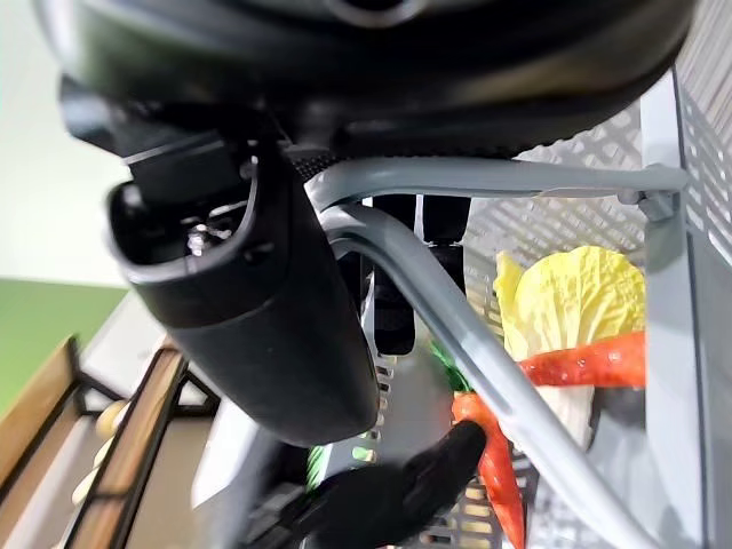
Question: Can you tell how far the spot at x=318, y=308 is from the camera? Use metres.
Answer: 0.061

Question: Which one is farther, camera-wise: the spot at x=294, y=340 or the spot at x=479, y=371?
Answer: spot at x=479, y=371

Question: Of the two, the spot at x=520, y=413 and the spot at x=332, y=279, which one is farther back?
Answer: spot at x=520, y=413

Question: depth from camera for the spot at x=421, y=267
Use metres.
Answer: 0.082

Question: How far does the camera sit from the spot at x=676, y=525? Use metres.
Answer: 0.132

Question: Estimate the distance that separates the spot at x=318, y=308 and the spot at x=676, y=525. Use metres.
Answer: 0.173

